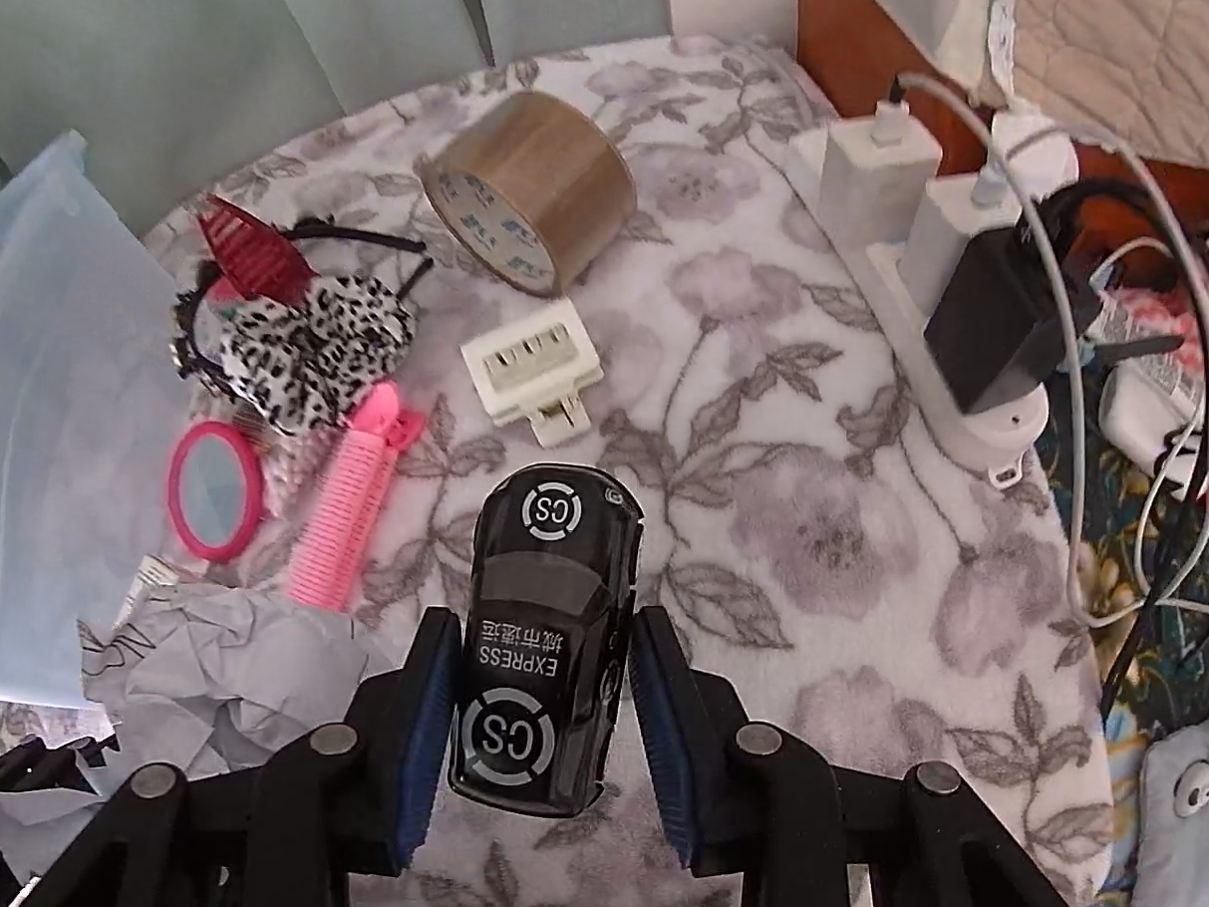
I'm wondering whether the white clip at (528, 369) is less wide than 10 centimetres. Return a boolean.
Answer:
True
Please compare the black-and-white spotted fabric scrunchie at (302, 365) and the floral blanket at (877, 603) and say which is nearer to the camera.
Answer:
The floral blanket.
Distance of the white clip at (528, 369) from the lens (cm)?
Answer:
Approx. 24.4 centimetres.
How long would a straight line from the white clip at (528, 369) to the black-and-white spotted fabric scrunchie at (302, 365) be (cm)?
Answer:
Approx. 9.5 centimetres.
